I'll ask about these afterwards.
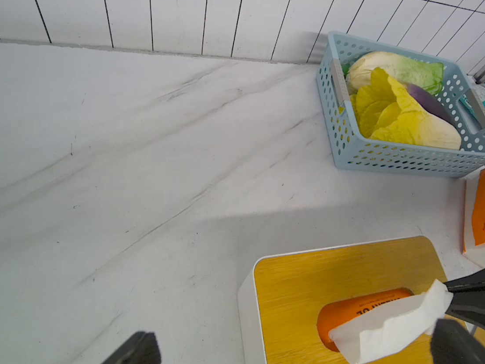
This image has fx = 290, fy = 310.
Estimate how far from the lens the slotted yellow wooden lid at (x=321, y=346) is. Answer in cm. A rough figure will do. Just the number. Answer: 24
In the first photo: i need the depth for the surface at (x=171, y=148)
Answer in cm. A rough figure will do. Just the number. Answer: 40
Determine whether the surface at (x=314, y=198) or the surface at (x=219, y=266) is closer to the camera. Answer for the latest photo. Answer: surface at (x=219, y=266)
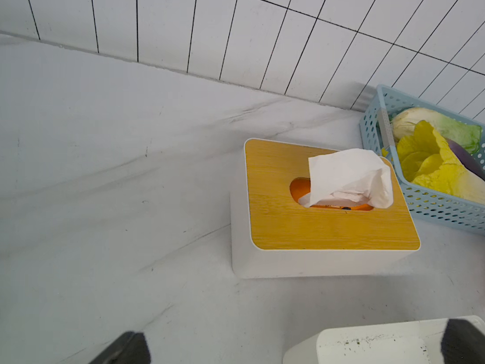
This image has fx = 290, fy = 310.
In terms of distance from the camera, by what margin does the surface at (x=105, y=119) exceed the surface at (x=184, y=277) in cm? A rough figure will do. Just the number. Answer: 8
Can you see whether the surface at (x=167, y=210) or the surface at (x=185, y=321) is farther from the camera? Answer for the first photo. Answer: surface at (x=167, y=210)
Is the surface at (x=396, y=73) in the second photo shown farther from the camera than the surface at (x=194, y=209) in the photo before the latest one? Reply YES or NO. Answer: YES
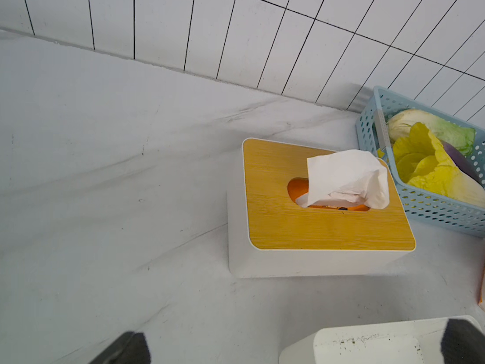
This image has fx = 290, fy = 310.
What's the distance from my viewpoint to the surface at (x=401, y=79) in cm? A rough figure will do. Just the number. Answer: 56
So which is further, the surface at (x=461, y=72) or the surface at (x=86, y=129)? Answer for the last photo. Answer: surface at (x=461, y=72)
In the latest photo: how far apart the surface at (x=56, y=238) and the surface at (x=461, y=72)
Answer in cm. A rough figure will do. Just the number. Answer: 73
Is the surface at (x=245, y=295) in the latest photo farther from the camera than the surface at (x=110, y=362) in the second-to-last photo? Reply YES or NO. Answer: YES
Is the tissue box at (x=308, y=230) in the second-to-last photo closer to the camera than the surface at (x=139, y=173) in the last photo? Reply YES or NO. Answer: YES
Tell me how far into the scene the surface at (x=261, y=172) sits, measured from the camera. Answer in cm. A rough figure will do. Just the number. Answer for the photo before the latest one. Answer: 32
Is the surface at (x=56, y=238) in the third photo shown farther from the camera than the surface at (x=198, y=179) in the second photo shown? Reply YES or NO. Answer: NO
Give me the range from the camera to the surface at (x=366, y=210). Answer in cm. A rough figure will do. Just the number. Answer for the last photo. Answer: 34
